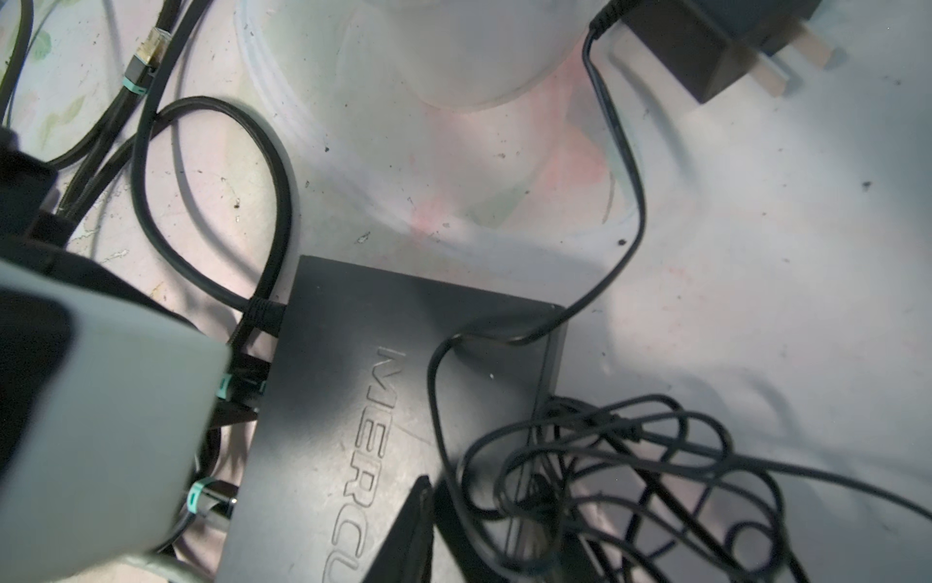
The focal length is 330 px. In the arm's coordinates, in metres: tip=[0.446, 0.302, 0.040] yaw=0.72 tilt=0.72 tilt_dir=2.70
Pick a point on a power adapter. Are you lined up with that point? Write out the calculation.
Power adapter: pixel (700, 51)
Where the gripper would land if lowered straight down: (470, 492)
Gap right in the picture ≈ 0.073 m
Gap up in the picture ≈ 0.123 m
Picture right, in the arm's axes = (cos(yaw), sin(yaw)) = (cos(0.72), sin(0.72)) = (0.752, 0.659)
Picture up, in the arm's axes = (-sin(yaw), cos(yaw)) = (-0.659, 0.752)
Move = gap right · picture right + gap up · picture up = 0.073 · (0.752, 0.659) + 0.123 · (-0.659, 0.752) = (-0.026, 0.141) m
Goal = tip + move = (0.446, 0.302) + (-0.026, 0.141) = (0.420, 0.443) m
Length of the move = √((-0.026)² + 0.141²) = 0.143 m
Lined up (within 0.02 m)? 0.143 ≥ 0.02, so no
